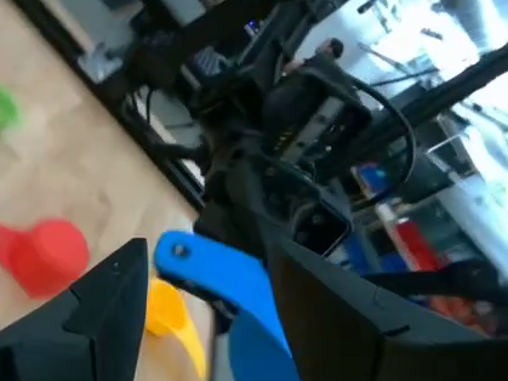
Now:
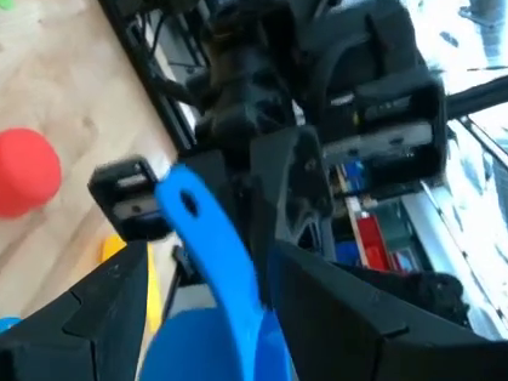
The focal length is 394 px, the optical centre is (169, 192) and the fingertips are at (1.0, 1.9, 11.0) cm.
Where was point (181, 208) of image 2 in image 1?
[172, 256]
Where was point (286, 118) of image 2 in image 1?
[267, 158]
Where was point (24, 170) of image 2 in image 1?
[57, 252]
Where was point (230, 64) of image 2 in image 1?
[220, 130]
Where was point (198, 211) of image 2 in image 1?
[191, 251]
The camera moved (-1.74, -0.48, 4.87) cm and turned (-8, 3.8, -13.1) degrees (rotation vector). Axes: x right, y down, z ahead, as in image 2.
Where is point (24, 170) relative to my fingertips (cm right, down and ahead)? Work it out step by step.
Match in image 1: (57, 252)
Lens distortion: small
Without the rotation = (57, 252) rotated by (8, -3.8, 13.1) degrees = (25, 167)
Parallax in y = 167 - 170 = -3 px, too small to triangulate
Estimated depth ≈ 32.5 cm
Right of the camera = (x - centre x) * depth / focal length = (24 - 169) * 32.5 / 394 = -12.0 cm
Down from the camera = (y - centre y) * depth / focal length = (170 - 192) * 32.5 / 394 = -1.8 cm
From the fingertips = (right, down, depth) - fingertips = (-12.0, -1.8, 32.5) - (1.0, 1.9, 11.0) = (-13.0, -3.7, 21.5) cm
Between the fingers? no
